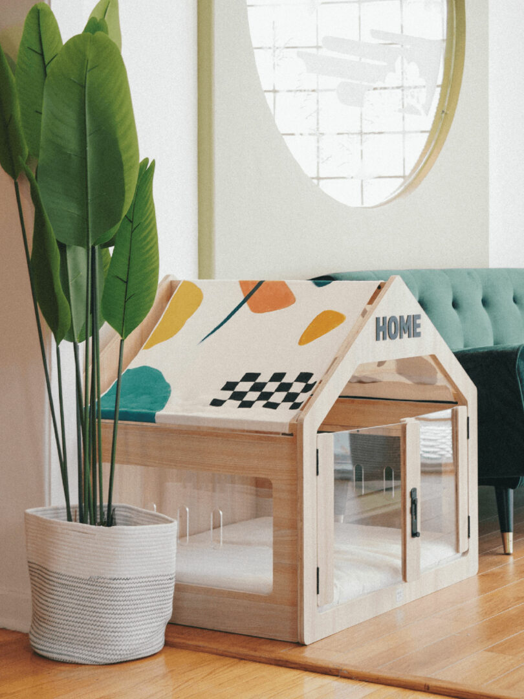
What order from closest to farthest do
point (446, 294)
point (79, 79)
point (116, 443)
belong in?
point (79, 79) → point (116, 443) → point (446, 294)

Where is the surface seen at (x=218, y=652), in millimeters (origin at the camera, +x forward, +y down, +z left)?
(2100, 649, 94)

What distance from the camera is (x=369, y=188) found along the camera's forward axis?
3.96 metres

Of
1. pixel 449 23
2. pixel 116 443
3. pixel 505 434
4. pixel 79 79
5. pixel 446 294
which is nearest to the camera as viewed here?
pixel 79 79

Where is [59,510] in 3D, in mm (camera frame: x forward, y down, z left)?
(2238, 367, 463)

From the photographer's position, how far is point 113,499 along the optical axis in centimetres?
240

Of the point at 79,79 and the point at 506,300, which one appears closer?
the point at 79,79

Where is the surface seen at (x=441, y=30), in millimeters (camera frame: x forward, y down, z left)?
(4297, -1400, -787)

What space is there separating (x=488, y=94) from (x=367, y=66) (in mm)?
755

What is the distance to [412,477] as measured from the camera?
2426 millimetres

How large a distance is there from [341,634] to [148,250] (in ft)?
3.13

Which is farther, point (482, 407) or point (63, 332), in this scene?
point (482, 407)

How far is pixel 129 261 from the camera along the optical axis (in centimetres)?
208

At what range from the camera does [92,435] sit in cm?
215

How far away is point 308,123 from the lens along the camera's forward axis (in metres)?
3.65

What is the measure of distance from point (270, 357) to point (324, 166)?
5.13 feet

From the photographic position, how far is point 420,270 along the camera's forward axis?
3592 millimetres

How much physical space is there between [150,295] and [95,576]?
602 mm

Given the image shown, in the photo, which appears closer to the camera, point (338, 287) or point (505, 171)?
point (338, 287)

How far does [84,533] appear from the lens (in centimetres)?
203

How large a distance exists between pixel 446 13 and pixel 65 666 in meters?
3.33

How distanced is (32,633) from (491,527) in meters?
1.74

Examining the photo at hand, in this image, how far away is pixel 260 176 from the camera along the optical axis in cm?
319
